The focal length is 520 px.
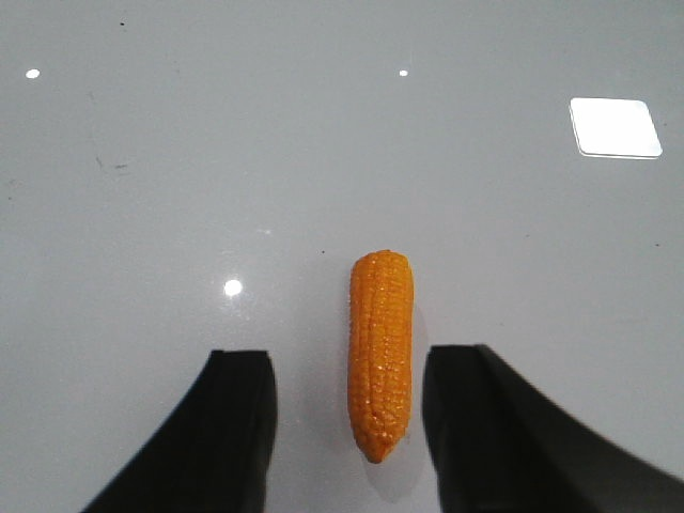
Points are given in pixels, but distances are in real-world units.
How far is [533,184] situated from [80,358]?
37.4 centimetres

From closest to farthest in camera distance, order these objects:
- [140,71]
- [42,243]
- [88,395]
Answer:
[88,395] < [42,243] < [140,71]

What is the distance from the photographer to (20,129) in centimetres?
49.2

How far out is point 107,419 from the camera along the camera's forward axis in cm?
33.8

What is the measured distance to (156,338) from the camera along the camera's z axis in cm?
37.0

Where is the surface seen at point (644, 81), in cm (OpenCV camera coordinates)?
(30.1, -16.0, 52.2)

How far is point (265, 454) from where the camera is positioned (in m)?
0.100

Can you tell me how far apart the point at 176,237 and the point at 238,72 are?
0.686 feet

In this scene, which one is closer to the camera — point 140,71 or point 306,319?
point 306,319

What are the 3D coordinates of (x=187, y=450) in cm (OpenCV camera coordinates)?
(-2.3, 3.2, 8.2)

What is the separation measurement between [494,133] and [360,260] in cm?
20.7

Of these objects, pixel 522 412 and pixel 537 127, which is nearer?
pixel 522 412

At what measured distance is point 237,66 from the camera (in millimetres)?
543

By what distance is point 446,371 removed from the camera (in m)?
0.103

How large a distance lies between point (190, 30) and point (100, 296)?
332 mm

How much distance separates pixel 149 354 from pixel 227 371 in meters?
0.287

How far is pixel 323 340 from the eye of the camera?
1.206 feet

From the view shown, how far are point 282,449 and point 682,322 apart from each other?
0.288 metres

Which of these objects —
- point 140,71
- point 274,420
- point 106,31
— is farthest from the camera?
point 106,31

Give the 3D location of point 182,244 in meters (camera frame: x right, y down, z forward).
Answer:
(-0.123, 0.000, 0.415)

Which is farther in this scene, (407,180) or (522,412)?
(407,180)

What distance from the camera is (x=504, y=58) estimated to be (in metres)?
0.547

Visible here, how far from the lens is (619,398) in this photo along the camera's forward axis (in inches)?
13.47
